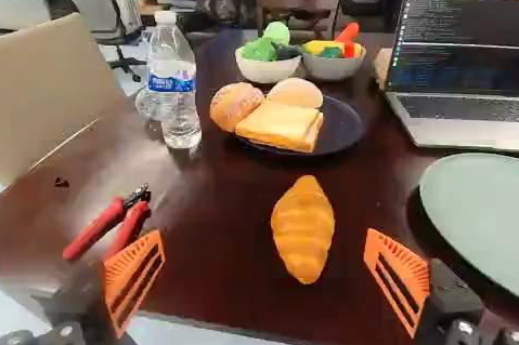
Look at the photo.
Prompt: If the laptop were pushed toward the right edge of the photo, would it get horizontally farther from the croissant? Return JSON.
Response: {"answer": "yes"}

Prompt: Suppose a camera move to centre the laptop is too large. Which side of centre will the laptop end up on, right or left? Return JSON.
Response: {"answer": "left"}

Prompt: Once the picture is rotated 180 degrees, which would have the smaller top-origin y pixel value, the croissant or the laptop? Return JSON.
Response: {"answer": "the croissant"}

